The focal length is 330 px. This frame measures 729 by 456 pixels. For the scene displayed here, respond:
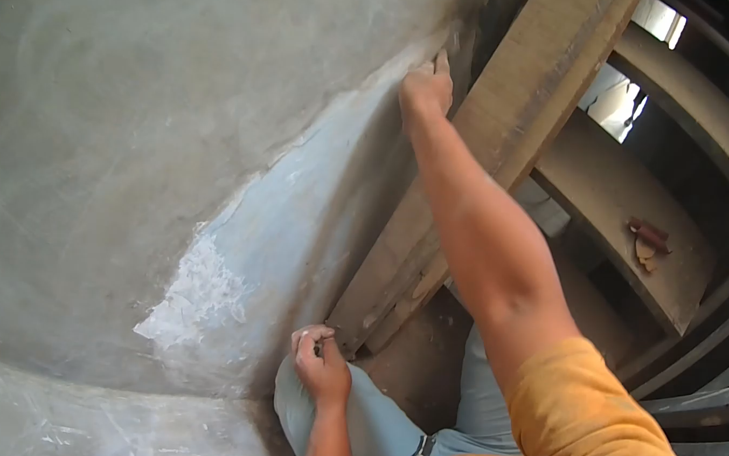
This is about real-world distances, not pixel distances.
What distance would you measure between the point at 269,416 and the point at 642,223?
928 mm

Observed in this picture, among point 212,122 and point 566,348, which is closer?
point 566,348

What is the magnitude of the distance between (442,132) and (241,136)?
0.221 m

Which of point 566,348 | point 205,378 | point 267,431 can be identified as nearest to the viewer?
point 566,348

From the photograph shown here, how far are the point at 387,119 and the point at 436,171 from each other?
0.174 meters

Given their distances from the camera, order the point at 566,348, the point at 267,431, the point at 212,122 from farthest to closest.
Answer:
the point at 267,431, the point at 212,122, the point at 566,348

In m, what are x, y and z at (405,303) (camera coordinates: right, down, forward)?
(0.080, 0.149, 0.641)

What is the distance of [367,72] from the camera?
366mm

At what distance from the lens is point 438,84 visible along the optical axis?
1.324ft

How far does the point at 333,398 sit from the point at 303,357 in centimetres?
7.5

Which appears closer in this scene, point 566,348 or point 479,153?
point 566,348

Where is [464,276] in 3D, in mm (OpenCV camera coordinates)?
(99, 48, 319)

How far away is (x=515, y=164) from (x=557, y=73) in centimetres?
15.0

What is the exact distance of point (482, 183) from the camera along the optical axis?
0.324m

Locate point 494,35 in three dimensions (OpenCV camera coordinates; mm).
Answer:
(215, -330, 463)

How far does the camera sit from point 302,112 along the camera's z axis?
325mm

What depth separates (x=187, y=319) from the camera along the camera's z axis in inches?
13.90

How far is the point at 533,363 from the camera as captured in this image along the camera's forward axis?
21.2cm

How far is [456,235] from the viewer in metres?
0.329

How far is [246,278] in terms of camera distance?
42.0 cm

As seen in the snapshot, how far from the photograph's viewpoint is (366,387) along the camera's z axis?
55.1cm

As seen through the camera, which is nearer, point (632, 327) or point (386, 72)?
point (386, 72)

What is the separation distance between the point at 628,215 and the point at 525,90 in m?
0.341
